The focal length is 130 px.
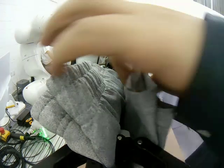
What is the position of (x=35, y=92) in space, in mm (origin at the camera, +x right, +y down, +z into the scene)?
(-391, 24, 567)

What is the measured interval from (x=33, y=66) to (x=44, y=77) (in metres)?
0.101

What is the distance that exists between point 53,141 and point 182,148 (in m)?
1.739

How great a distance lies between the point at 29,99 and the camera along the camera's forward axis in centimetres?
54.9

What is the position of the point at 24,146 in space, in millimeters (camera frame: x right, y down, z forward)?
(-551, 373, 599)

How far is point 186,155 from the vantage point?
1.405 metres

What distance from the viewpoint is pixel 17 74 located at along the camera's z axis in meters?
2.446

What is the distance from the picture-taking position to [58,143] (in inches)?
27.81

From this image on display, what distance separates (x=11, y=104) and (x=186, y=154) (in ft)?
7.166

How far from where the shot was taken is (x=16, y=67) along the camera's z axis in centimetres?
239.1

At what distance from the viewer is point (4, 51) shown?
1925mm

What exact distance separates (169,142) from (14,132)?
1.008 m

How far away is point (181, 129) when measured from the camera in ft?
6.400

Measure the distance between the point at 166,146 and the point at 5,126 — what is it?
42.40 inches

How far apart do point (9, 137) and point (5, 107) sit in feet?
0.684

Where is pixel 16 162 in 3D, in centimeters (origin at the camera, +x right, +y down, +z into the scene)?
(-54.5, 42.8, 47.2)

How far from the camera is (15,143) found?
1.927 feet

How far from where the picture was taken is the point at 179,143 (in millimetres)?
1643
